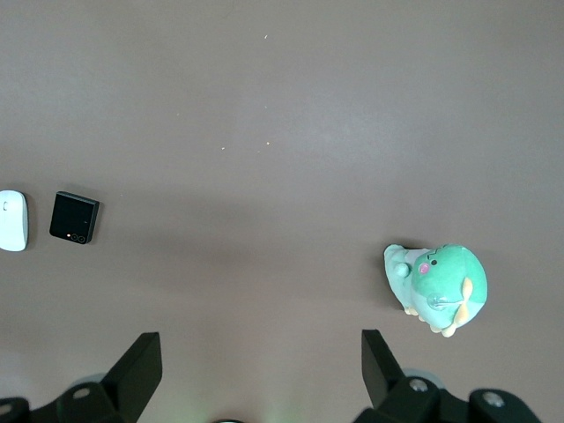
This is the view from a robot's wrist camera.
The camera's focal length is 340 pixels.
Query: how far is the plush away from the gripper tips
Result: 388 mm.
